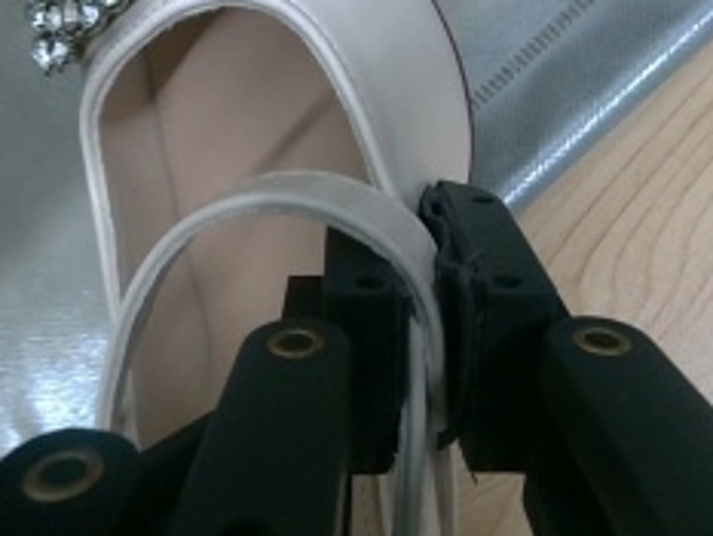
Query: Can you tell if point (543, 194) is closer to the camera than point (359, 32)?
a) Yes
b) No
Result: b) No
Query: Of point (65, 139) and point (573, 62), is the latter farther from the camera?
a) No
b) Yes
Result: a) No
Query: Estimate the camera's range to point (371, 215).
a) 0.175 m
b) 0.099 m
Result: b) 0.099 m
